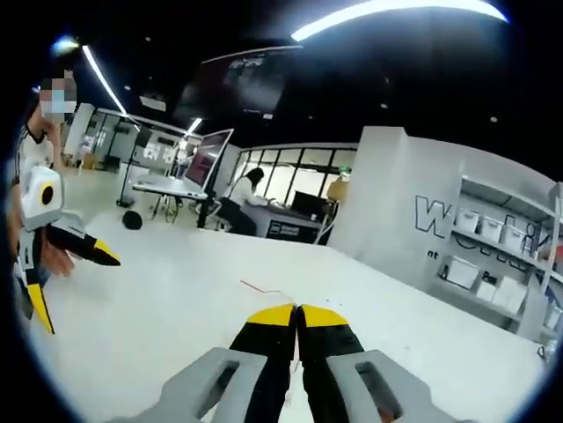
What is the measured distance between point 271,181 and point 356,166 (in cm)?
279.8

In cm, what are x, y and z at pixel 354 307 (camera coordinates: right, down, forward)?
(15.8, 22.7, 42.3)

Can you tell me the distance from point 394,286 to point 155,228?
945mm

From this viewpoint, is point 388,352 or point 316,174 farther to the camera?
point 316,174

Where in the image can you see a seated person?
(242, 189)

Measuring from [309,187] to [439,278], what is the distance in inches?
125.76

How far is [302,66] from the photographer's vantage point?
200.0 cm

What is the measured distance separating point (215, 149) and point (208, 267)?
0.41m

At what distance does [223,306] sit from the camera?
0.28m

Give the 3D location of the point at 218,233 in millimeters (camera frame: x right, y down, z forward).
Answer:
(-286, 53, 686)

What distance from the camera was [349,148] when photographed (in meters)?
3.58

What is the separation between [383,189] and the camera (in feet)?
8.07

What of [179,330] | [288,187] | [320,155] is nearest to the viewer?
[179,330]

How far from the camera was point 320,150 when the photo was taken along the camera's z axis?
409.7cm

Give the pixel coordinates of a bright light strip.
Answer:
(396, 4)

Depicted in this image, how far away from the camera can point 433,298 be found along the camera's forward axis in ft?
2.15

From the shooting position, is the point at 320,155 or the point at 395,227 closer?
the point at 395,227

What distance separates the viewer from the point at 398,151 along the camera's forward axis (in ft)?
7.59

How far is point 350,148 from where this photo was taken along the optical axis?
357.1cm
